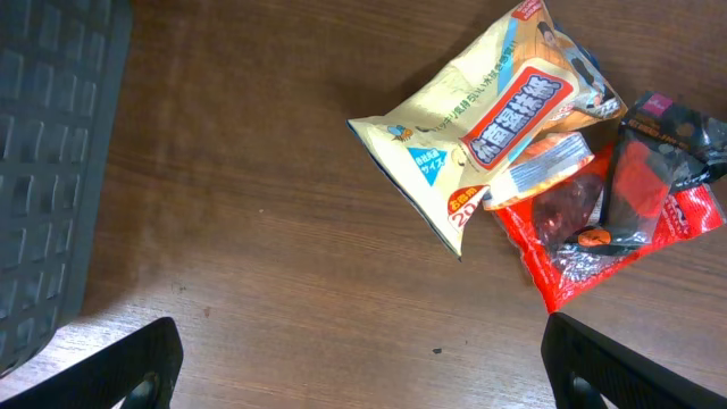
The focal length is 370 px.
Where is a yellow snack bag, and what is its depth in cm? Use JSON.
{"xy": [520, 86], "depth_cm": 28.2}
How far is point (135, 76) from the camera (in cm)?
33.1
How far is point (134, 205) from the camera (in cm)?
33.7
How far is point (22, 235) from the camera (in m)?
0.241
